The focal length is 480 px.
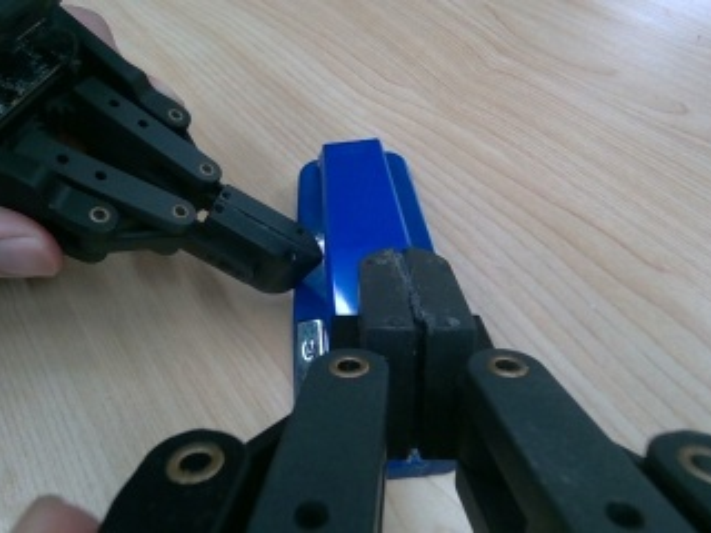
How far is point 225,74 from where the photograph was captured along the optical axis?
28.0 cm

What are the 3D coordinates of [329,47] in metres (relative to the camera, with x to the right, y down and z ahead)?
(-0.015, -0.132, 0.290)

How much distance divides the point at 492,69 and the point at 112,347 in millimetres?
235

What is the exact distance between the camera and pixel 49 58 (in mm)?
139

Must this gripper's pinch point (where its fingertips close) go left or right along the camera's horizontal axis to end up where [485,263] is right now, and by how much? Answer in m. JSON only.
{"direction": "right", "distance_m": 0.042}

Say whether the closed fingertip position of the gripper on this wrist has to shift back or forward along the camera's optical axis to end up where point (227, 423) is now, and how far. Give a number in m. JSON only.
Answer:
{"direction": "forward", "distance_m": 0.049}

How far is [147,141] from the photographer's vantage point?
0.153 meters

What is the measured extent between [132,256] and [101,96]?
7.5cm

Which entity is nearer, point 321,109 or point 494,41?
point 321,109

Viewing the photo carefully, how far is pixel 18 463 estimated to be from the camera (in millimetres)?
158

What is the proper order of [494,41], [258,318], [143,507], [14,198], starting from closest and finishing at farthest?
[143,507]
[14,198]
[258,318]
[494,41]

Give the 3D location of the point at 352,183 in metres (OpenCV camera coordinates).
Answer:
(-0.001, -0.031, 0.177)

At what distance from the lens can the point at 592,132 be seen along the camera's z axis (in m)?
0.233

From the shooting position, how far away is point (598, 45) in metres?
0.276

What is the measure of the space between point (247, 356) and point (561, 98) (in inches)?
8.00

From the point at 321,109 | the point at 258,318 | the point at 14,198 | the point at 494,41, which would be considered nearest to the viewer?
the point at 14,198

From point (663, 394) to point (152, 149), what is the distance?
184 mm

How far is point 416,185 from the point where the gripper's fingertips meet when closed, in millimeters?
117

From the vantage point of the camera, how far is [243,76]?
27.8 cm

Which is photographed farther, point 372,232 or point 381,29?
point 381,29

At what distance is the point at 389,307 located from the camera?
0.082m

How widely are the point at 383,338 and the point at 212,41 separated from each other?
0.945ft

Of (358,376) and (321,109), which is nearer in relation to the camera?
(358,376)

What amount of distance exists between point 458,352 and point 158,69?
282mm

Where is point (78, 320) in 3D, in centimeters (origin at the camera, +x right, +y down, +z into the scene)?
(-10.8, 2.1, 18.9)

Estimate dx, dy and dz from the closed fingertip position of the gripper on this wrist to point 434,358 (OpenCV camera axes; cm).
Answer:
(0.2, 0.8, -3.6)

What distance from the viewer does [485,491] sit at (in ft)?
0.222
